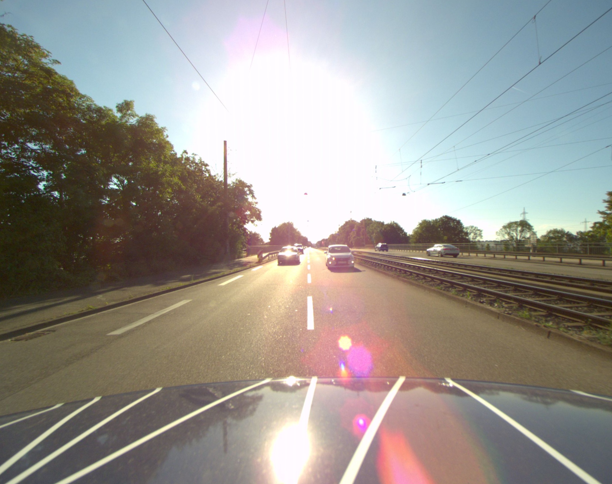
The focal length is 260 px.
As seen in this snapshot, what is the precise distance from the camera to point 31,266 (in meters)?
8.79

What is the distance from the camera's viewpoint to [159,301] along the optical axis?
8.40m

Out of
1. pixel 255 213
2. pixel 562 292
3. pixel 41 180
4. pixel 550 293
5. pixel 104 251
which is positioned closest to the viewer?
pixel 550 293

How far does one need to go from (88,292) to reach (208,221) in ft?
36.3

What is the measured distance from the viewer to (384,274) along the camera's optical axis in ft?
40.1

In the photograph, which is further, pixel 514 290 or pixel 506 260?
pixel 506 260

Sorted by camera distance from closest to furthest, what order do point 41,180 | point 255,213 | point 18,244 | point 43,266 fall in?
point 18,244 < point 43,266 < point 41,180 < point 255,213

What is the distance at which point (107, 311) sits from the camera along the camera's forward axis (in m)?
6.98

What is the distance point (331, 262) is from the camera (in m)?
17.0

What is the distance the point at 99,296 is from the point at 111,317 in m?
2.92

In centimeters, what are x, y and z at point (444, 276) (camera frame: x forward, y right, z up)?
(1128, 620, -152)

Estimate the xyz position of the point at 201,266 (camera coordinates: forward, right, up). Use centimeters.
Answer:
(1946, -768, -178)

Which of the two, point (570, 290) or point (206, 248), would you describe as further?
point (206, 248)

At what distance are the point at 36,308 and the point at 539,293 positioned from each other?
1413 cm

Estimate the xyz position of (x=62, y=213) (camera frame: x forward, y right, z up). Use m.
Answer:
(11.52, -10.40, 1.20)

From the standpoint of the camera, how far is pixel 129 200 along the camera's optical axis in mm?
16100

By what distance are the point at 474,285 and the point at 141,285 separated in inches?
519

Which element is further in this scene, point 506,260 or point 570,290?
point 506,260

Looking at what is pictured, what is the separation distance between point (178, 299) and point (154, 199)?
10274mm

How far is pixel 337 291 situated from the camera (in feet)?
29.8

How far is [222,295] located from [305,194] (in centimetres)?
2955

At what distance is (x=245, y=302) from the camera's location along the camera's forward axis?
7821 millimetres

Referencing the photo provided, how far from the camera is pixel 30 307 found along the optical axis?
741cm
